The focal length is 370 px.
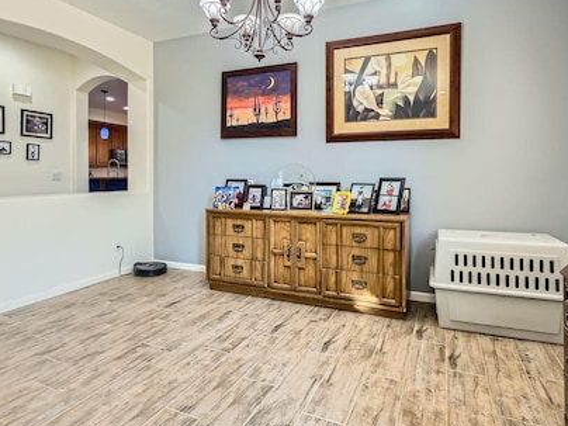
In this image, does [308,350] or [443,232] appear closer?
[308,350]

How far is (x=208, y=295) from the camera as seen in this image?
142 inches

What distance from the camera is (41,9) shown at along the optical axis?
10.3 feet

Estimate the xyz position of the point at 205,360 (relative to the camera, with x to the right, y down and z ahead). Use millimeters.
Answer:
(-486, 904, 2393)

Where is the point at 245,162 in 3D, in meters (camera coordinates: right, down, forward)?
(-0.43, -0.57, 4.03)

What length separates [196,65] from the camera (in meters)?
4.17

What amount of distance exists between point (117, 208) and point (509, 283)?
382 cm

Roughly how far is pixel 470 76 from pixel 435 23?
22.3 inches

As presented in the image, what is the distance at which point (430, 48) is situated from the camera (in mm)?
3137

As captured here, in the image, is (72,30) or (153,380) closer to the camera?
(153,380)

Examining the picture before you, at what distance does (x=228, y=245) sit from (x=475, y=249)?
7.04 feet

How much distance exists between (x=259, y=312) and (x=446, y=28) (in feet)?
9.49

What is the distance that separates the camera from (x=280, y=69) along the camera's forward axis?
147 inches

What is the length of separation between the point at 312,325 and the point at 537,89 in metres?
2.58

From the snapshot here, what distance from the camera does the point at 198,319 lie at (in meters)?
3.03

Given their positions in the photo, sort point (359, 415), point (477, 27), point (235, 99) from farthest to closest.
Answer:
point (235, 99), point (477, 27), point (359, 415)

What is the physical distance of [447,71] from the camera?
310 cm

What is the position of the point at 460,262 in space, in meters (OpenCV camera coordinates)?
(1.29, 0.35, 2.76)

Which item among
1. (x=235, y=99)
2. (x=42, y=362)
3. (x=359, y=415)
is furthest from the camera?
(x=235, y=99)

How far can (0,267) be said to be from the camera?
10.2ft

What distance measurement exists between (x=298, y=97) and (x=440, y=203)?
1693 millimetres

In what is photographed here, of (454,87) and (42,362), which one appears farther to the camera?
(454,87)

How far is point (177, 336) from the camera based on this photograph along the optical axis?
2728 mm
